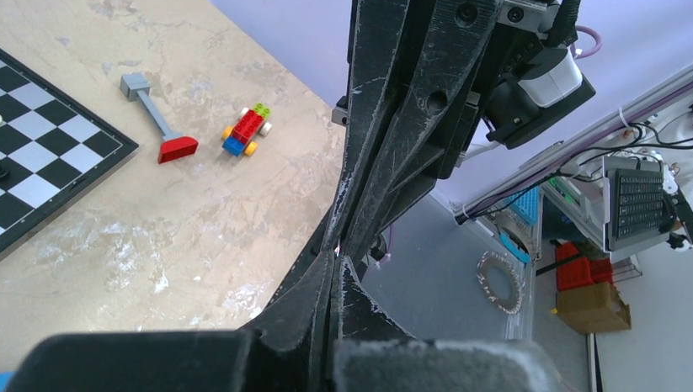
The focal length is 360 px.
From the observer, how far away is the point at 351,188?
151 mm

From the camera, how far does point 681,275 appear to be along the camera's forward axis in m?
2.281

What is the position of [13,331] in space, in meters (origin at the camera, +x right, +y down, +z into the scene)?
(-0.369, 0.150, 0.404)

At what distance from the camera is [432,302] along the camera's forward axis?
75.0 cm

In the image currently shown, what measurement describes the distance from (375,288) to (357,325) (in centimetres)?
63.5

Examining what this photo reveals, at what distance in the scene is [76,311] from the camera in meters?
0.440

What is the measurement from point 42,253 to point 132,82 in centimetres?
29.7

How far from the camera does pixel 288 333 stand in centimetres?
7.1

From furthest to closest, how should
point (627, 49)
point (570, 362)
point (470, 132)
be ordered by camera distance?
1. point (570, 362)
2. point (627, 49)
3. point (470, 132)

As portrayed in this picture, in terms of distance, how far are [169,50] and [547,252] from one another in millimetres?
2726

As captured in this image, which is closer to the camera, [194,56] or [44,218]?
[44,218]

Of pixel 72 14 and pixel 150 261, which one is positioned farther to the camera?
pixel 72 14

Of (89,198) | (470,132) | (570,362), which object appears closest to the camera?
(470,132)

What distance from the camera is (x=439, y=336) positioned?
718mm

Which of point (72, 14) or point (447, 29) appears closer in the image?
point (447, 29)

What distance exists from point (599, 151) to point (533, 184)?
14.7 cm

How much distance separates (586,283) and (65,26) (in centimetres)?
306.0

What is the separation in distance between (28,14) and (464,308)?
0.963 metres

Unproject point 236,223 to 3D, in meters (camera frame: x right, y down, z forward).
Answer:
(-0.185, 0.046, 0.610)

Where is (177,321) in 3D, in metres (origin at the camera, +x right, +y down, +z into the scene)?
(-0.231, 0.172, 0.493)

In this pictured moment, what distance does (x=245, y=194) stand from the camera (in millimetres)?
645

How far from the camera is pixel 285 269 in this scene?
24.32 inches

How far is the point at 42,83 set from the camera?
529mm
